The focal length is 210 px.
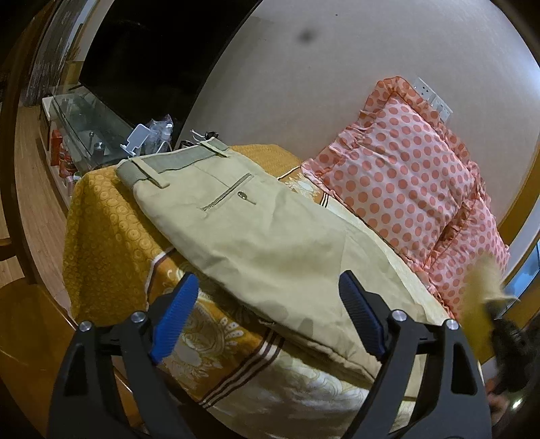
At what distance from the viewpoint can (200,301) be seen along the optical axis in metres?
0.134

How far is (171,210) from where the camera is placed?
15.3cm

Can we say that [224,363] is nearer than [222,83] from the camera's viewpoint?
Yes

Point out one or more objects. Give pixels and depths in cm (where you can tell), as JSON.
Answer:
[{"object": "yellow patterned cover", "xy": [101, 236], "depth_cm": 15.2}, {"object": "glass TV stand", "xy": [84, 128]}]

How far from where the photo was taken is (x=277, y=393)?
13.0cm

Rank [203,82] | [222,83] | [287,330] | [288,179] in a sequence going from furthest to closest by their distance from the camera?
[222,83] > [203,82] > [288,179] > [287,330]

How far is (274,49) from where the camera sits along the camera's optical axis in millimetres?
567

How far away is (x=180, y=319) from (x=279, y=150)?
0.590 metres

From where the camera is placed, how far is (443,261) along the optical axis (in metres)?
0.509

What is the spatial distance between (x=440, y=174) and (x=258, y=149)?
55.4 centimetres

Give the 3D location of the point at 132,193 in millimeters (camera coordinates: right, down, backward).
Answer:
(-120, -24, -151)

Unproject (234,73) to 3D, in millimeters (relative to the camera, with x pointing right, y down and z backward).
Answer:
(-136, -569, -647)

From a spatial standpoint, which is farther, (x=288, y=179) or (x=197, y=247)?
(x=288, y=179)

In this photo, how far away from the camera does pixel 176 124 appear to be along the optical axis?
592mm

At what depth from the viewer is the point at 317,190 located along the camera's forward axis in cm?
49.1

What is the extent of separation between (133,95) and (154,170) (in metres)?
0.774

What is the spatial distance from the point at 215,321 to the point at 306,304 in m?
0.072

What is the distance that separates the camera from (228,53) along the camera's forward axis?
0.610m
